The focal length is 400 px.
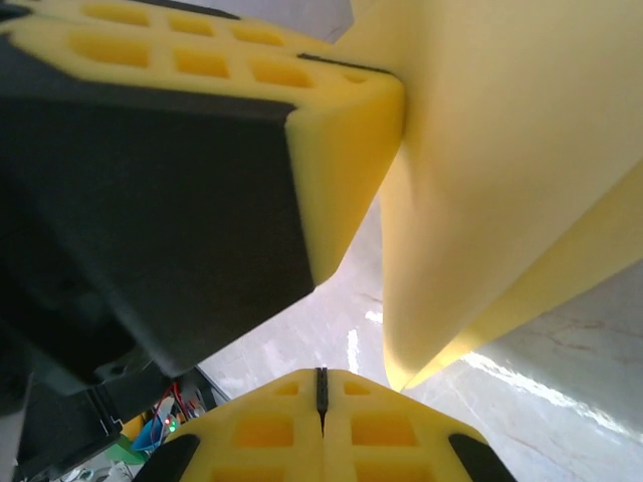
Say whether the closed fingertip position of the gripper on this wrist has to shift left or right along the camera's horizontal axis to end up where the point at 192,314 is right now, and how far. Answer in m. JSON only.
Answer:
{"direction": "left", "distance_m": 0.022}

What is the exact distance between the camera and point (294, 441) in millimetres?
61

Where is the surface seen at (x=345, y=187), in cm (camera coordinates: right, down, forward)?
(0.5, -0.9, 6.4)

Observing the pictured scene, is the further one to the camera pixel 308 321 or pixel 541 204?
pixel 308 321

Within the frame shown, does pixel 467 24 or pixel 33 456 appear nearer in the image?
pixel 467 24

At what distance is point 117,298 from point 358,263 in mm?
73

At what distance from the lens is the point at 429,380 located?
4.51 inches

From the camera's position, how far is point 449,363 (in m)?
0.10

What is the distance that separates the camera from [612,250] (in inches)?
2.54

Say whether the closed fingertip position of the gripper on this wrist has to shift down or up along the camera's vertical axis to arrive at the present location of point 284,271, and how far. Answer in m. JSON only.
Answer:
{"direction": "up", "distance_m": 0.030}

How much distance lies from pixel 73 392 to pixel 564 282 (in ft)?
0.32

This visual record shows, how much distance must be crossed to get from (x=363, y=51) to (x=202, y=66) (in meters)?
0.04

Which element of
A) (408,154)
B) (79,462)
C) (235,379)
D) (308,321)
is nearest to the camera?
(408,154)

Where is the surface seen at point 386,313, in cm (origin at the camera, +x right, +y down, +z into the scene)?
(1.9, 1.9, 10.7)

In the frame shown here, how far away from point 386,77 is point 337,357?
0.11 meters

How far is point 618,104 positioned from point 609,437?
6.5 centimetres

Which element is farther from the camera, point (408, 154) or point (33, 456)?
point (33, 456)

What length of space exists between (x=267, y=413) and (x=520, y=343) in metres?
0.06

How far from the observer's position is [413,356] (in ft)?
0.33

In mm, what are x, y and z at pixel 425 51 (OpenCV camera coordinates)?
(21, -36, 74)

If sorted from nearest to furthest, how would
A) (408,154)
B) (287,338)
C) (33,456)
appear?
(408,154), (287,338), (33,456)

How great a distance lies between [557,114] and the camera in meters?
0.06

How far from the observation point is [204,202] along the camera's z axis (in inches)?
2.06

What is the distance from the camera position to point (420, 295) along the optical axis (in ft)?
0.30

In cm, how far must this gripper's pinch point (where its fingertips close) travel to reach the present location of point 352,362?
5.2

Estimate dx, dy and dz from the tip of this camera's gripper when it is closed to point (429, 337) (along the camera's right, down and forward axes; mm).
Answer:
(25, -12, 1)

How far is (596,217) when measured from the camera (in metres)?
0.06
